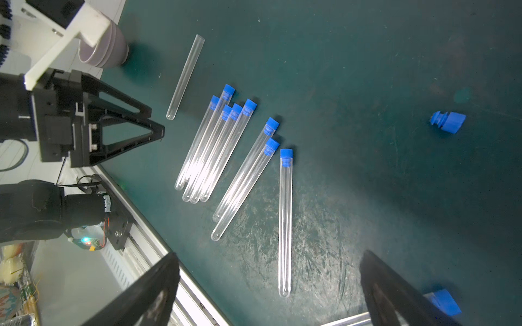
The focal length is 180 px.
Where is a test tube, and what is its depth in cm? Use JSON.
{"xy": [265, 154], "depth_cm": 24.6}
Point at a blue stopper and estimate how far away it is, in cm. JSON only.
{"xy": [450, 121], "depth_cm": 15.6}
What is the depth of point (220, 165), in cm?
28.1
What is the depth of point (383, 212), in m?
0.181
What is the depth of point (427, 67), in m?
0.180
